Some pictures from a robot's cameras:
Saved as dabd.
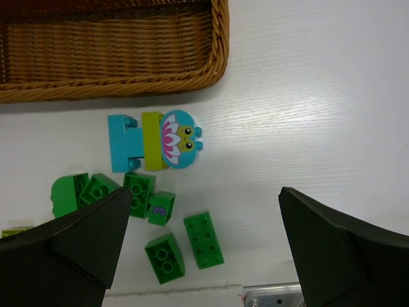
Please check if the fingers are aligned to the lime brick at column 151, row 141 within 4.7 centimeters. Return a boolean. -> False
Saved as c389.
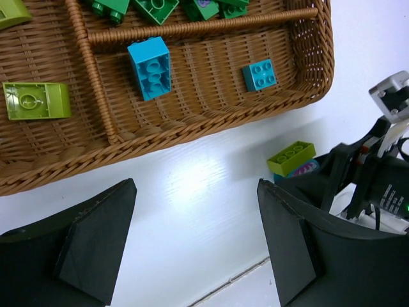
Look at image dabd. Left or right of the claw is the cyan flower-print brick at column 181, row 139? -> Left
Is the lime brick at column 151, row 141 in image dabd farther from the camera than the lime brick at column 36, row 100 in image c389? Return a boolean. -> True
